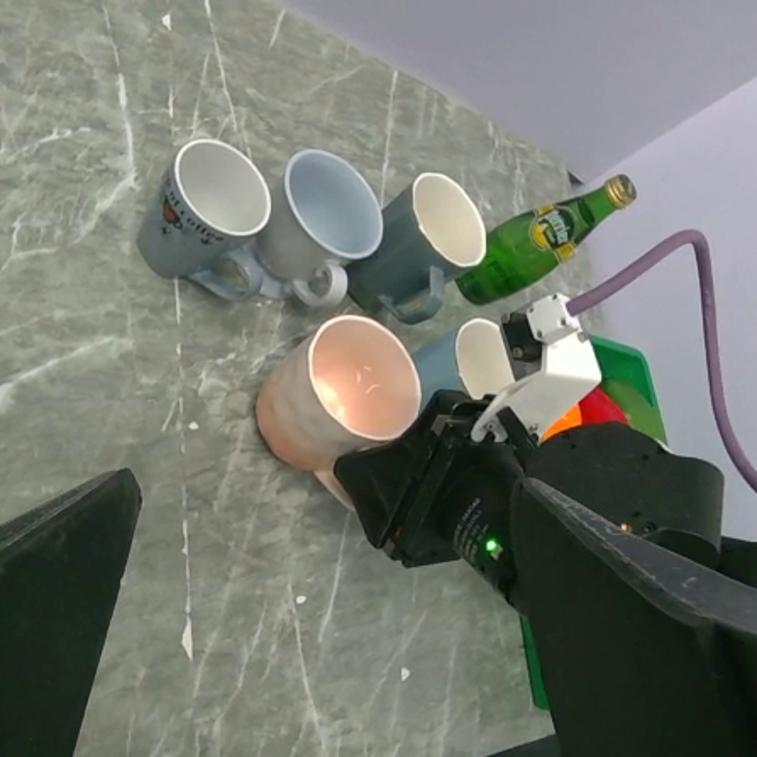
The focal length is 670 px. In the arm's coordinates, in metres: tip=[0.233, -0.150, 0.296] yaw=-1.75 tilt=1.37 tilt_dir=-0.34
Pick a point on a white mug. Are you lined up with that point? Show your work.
White mug: at (202, 212)
Spot straight below the gripper: (5, 616)
Error right in the picture ≈ 0.051 m
Error up in the picture ≈ 0.256 m
Picture right, in the arm's axes = (cos(yaw), sin(yaw)) = (cos(-1.75), sin(-1.75)) = (-0.178, -0.984)
Picture up, in the arm's axes = (-sin(yaw), cos(yaw)) = (0.984, -0.178)
Move = error right × picture right + error up × picture up = 0.051 × (-0.178, -0.984) + 0.256 × (0.984, -0.178) = (0.243, -0.096) m
Target = tip + move = (0.233, -0.150) + (0.243, -0.096) = (0.476, -0.246) m
Length of the move = √(0.243² + (-0.096)²) = 0.261 m
Lined up (within 0.02 m)? 0.261 ≥ 0.02, so no
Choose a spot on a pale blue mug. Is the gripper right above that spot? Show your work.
Pale blue mug: at (327, 212)
Spot straight below the gripper: (5, 616)
Error right in the picture ≈ 0.147 m
Error up in the picture ≈ 0.304 m
Picture right, in the arm's axes = (cos(yaw), sin(yaw)) = (cos(-1.75), sin(-1.75)) = (-0.178, -0.984)
Picture up, in the arm's axes = (-sin(yaw), cos(yaw)) = (0.984, -0.178)
Move = error right × picture right + error up × picture up = 0.147 × (-0.178, -0.984) + 0.304 × (0.984, -0.178) = (0.273, -0.199) m
Target = tip + move = (0.233, -0.150) + (0.273, -0.199) = (0.506, -0.349) m
Length of the move = √(0.273² + (-0.199)²) = 0.338 m
Lined up (within 0.02 m)? 0.338 ≥ 0.02, so no
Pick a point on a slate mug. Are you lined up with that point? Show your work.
Slate mug: at (429, 231)
Spot straight below the gripper: (5, 616)
Error right in the picture ≈ 0.227 m
Error up in the picture ≈ 0.310 m
Picture right, in the arm's axes = (cos(yaw), sin(yaw)) = (cos(-1.75), sin(-1.75)) = (-0.178, -0.984)
Picture up, in the arm's axes = (-sin(yaw), cos(yaw)) = (0.984, -0.178)
Move = error right × picture right + error up × picture up = 0.227 × (-0.178, -0.984) + 0.310 × (0.984, -0.178) = (0.265, -0.279) m
Target = tip + move = (0.233, -0.150) + (0.265, -0.279) = (0.498, -0.429) m
Length of the move = √(0.265² + (-0.279)²) = 0.385 m
Lined up (within 0.02 m)? 0.385 ≥ 0.02, so no
